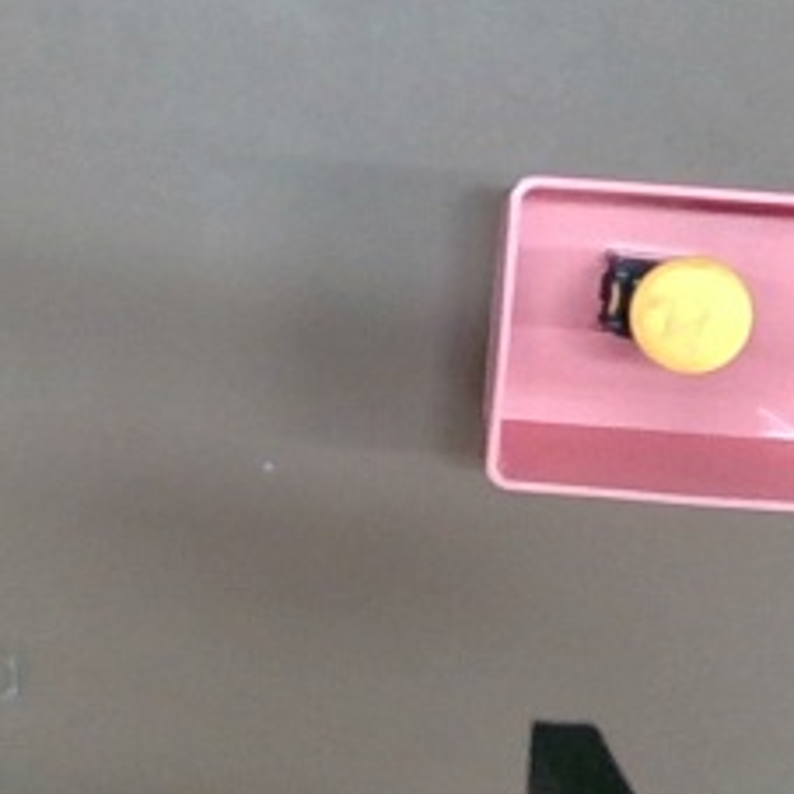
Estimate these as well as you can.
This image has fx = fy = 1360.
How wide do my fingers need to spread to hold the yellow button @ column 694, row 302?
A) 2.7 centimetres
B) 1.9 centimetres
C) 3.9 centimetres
C
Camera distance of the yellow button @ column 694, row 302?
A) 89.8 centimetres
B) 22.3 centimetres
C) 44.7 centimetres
C
